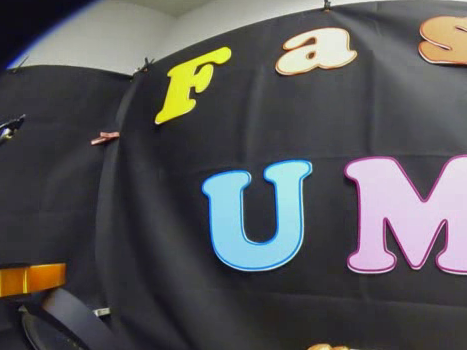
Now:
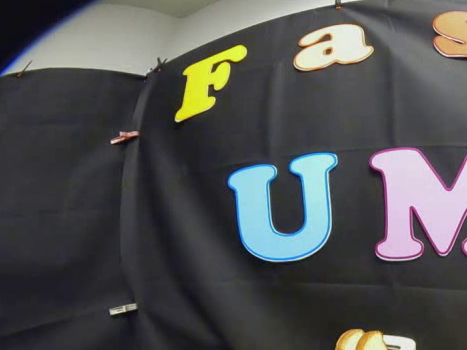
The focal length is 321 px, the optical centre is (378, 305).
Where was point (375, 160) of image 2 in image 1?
[350, 169]
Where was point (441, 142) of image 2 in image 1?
[419, 151]
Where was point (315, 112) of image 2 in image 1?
[293, 118]
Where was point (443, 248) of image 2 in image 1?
[416, 261]
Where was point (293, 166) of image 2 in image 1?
[268, 173]
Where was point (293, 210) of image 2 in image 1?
[266, 218]
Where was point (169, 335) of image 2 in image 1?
[140, 341]
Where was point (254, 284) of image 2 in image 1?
[225, 293]
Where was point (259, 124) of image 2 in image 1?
[237, 129]
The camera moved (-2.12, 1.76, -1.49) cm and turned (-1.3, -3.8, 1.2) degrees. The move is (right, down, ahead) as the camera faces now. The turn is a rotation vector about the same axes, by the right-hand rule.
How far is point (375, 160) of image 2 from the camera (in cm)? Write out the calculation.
In image 1: (350, 169)
Lens distortion: too large to triangulate
Depth ≈ 73.9 cm
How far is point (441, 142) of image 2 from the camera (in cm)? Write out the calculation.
In image 1: (419, 151)
Lens distortion: too large to triangulate
Depth ≈ 69.4 cm
